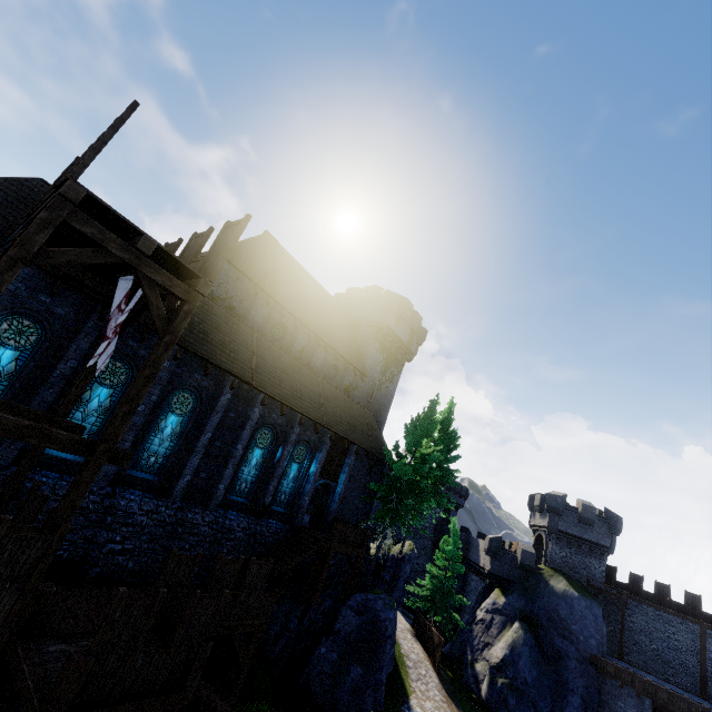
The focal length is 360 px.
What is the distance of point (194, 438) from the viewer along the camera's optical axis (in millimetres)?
16109

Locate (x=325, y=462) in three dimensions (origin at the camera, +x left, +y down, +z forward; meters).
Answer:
(1.97, 6.83, 22.89)

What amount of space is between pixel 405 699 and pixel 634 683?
56.6 feet

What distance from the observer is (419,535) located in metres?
49.0

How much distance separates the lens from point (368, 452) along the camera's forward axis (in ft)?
84.9

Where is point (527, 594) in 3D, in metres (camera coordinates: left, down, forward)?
(-15.40, 21.39, 31.91)

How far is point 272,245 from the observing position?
25547 mm

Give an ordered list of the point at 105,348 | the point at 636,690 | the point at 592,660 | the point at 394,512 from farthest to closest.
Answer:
the point at 592,660 > the point at 636,690 > the point at 394,512 > the point at 105,348

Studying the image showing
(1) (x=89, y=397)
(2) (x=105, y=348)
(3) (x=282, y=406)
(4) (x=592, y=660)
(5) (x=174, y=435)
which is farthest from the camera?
(4) (x=592, y=660)

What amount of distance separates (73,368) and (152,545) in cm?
763

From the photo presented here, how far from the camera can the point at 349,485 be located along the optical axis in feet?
82.2

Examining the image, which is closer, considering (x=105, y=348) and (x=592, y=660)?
(x=105, y=348)

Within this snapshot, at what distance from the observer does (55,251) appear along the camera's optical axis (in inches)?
262

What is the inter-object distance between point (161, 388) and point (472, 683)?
3314 cm

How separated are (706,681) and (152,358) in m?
46.0

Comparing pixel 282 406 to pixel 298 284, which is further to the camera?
pixel 298 284

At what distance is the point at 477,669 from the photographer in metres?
28.9

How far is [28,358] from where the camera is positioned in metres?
11.7

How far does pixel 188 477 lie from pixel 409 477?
45.4 ft

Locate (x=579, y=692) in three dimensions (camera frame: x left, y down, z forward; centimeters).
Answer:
(-1644, 2480, 2623)

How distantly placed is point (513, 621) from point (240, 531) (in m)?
27.0

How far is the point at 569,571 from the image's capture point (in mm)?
33750

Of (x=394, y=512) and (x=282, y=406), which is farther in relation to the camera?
(x=394, y=512)
